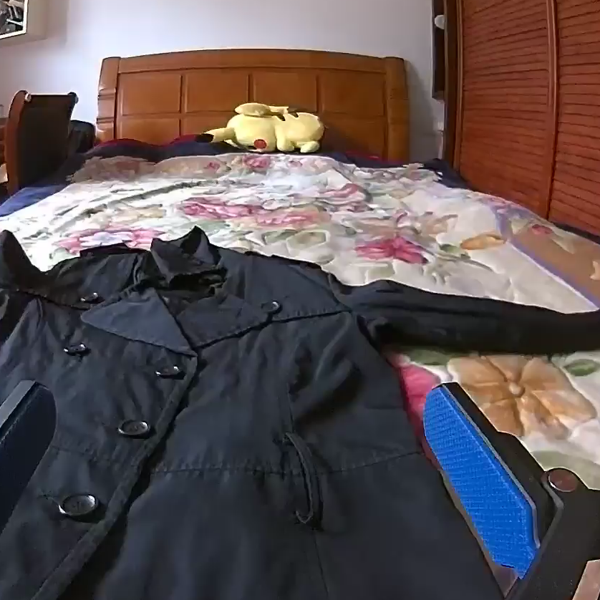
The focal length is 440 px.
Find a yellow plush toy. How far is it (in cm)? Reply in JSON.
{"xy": [264, 128], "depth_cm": 165.9}
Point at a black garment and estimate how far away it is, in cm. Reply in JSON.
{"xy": [233, 523], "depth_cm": 20.4}
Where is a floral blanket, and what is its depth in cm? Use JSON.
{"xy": [499, 251], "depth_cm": 64.0}
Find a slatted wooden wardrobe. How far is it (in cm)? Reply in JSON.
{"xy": [583, 138], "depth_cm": 74.1}
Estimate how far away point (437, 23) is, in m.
1.48
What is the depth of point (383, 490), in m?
0.23
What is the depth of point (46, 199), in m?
1.18
